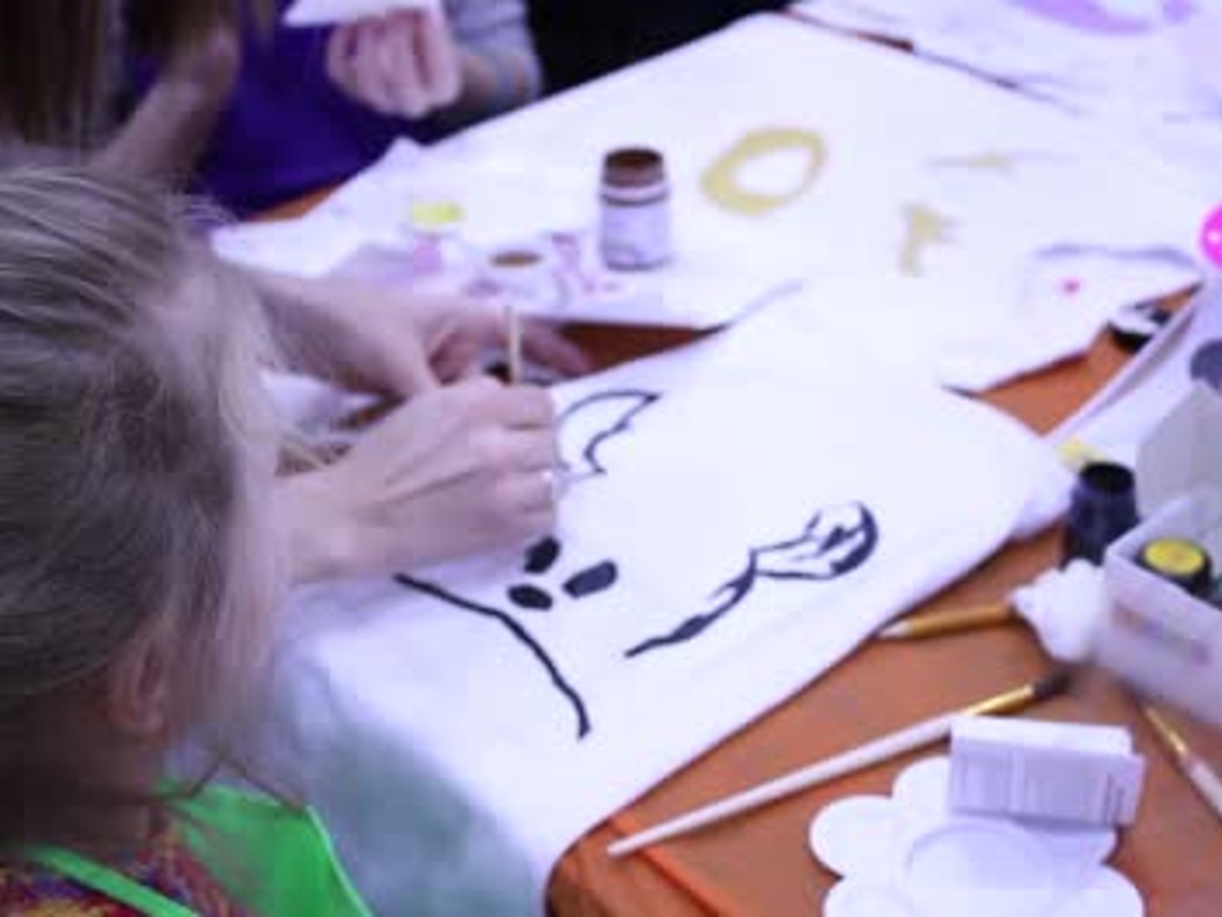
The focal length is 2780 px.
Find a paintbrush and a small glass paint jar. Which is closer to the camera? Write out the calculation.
Paintbrush: at (841, 765), depth ≈ 99.2 cm
Small glass paint jar: at (637, 210), depth ≈ 127.2 cm
Comparison: 99.2 < 127.2
Closer: paintbrush
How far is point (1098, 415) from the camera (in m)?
1.140
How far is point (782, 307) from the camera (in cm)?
122.5
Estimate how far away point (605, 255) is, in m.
1.291
